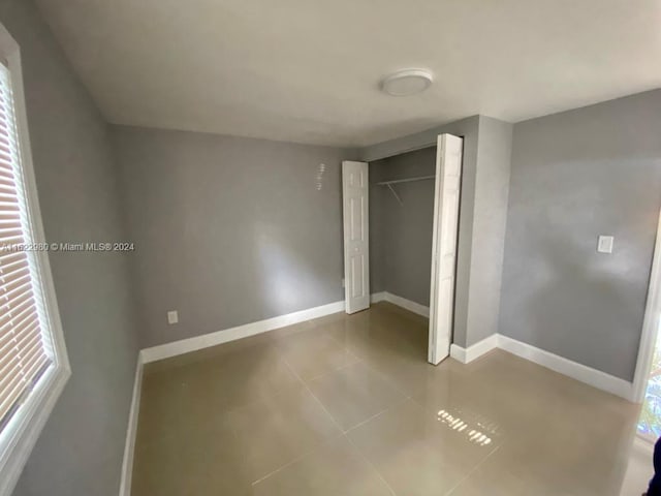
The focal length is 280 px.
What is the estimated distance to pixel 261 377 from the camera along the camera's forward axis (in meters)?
2.44

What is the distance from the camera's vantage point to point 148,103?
1.96 m

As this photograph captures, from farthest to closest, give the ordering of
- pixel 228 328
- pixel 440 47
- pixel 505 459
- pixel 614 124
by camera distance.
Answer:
1. pixel 228 328
2. pixel 614 124
3. pixel 505 459
4. pixel 440 47

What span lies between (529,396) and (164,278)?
333 centimetres

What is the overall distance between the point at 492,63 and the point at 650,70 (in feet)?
3.20

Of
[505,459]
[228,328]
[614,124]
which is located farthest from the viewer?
[228,328]

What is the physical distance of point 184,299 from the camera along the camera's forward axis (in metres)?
2.82

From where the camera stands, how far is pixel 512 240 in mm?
2629

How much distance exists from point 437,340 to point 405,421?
2.78 ft

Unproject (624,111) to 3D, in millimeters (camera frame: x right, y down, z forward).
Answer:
(2077, -967, 1948)

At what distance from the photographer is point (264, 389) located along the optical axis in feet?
7.49

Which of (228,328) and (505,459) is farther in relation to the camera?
(228,328)

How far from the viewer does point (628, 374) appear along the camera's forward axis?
207cm

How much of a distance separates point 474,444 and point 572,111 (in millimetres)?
2546

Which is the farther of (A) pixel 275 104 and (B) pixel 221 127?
(B) pixel 221 127

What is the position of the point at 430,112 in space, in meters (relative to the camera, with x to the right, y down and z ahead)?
(0.79, -1.08, 2.20)

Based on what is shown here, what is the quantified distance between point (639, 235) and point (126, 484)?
3.55m

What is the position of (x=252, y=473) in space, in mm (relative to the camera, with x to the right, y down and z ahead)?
(-441, 1276, 1559)

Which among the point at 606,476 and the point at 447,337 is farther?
the point at 447,337

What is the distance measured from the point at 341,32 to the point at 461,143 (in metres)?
1.62

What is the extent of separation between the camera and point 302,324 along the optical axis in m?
3.46

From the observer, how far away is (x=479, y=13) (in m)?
1.08

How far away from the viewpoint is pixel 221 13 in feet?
3.49
